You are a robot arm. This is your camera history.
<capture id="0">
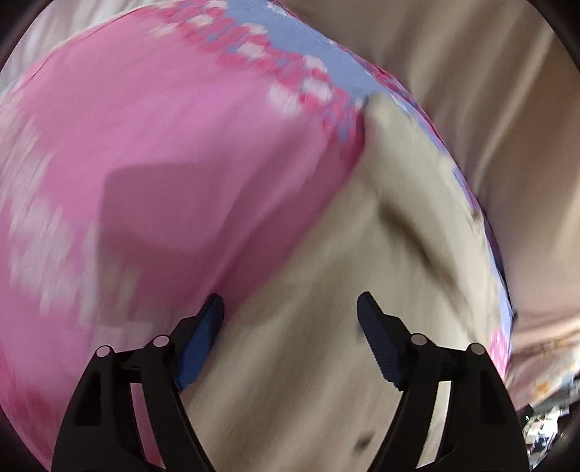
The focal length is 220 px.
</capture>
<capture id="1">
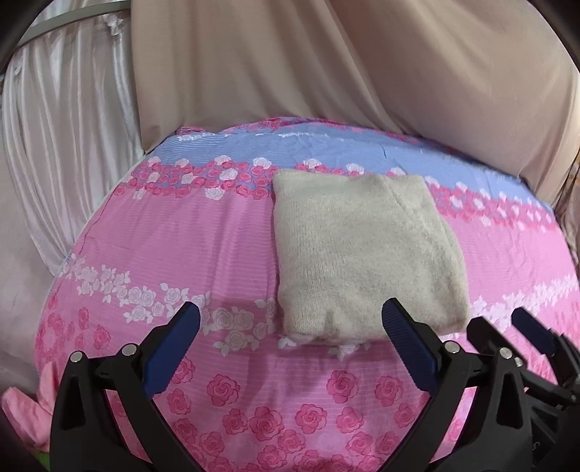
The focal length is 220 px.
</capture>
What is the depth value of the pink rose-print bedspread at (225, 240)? ~32.1 centimetres.
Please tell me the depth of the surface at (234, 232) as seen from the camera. ~33.0 centimetres.
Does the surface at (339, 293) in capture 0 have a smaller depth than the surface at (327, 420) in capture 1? Yep.
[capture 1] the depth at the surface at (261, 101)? ~50.0 centimetres.
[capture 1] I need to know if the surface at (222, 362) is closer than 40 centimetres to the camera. Yep.
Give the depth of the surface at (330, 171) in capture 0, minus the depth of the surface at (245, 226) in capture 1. -17.2 centimetres.
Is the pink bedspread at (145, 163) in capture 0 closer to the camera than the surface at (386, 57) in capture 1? Yep.
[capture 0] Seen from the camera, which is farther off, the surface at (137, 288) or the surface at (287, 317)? The surface at (287, 317).
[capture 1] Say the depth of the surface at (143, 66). ~32.7 centimetres.
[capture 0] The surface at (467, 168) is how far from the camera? ~38.0 centimetres.
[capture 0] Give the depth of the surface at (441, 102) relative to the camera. ~33.1 centimetres.
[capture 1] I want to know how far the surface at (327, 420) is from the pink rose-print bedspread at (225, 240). ~27.3 centimetres.
